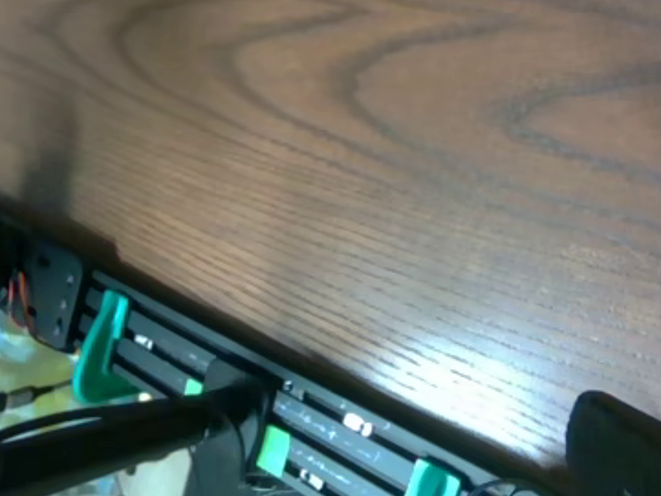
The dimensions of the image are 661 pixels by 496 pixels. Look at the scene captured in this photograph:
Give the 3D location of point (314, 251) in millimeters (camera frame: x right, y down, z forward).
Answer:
(-11, 2, 353)

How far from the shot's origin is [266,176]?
371mm

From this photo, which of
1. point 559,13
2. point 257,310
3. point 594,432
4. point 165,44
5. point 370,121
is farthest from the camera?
point 165,44

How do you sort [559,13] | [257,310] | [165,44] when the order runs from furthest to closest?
[165,44] > [257,310] > [559,13]

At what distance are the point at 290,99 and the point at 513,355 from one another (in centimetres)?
19.4

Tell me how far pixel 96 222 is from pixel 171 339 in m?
0.13

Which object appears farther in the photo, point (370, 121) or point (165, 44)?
point (165, 44)

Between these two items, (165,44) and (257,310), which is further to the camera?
(165,44)

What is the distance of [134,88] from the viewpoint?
43.0 centimetres

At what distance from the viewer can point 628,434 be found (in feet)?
0.28

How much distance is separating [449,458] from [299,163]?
0.18 metres

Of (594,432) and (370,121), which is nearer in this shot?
(594,432)

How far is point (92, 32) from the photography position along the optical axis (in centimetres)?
45.5

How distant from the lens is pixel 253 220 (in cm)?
37.4

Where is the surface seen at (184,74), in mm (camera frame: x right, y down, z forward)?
(-104, -123, 407)

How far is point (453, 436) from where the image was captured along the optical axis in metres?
0.31

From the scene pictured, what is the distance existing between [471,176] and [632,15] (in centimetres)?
10.1

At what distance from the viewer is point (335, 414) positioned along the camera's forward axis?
0.32m

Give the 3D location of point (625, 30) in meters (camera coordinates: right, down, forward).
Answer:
(0.134, -0.100, 0.281)

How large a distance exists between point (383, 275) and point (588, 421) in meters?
0.24

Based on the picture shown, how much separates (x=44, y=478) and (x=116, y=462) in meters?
0.04

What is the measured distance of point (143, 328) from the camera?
1.267 feet

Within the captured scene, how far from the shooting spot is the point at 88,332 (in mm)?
386
